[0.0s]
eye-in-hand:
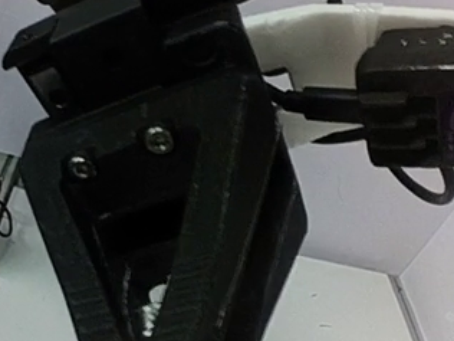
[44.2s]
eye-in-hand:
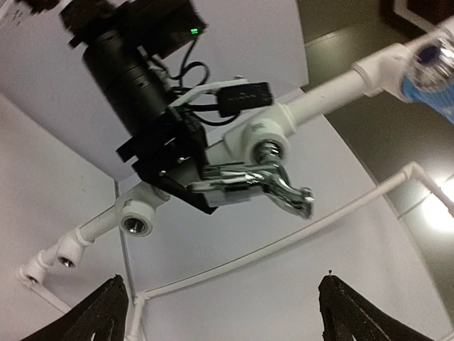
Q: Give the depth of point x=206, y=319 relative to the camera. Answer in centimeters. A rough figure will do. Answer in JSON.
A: {"estimate_cm": 66}
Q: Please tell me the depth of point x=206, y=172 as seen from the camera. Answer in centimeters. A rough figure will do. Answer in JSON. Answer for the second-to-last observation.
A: {"estimate_cm": 10}
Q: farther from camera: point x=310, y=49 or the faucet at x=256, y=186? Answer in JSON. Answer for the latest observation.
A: {"estimate": "point x=310, y=49"}
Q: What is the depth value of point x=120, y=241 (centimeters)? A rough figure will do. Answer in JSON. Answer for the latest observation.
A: {"estimate_cm": 86}
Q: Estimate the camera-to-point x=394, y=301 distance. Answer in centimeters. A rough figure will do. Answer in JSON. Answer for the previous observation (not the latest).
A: {"estimate_cm": 88}
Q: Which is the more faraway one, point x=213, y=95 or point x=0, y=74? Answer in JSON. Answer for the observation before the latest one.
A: {"estimate": "point x=0, y=74"}
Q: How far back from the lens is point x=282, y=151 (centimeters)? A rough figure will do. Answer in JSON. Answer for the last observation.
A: {"estimate_cm": 19}
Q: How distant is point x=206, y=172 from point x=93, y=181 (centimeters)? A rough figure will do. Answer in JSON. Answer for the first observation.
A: {"estimate_cm": 3}
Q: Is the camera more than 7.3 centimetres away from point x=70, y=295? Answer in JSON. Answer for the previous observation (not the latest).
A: {"estimate": true}
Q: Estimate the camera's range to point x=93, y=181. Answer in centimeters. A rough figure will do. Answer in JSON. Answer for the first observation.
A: {"estimate_cm": 12}
